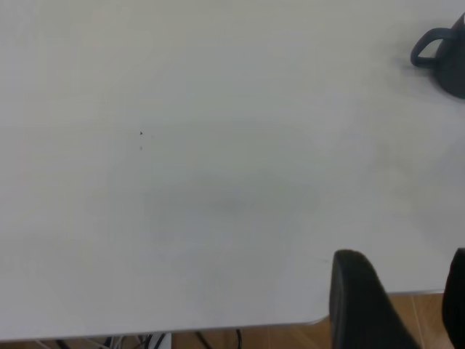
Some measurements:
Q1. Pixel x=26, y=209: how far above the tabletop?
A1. 0.000 m

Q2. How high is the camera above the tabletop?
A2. 0.477 m

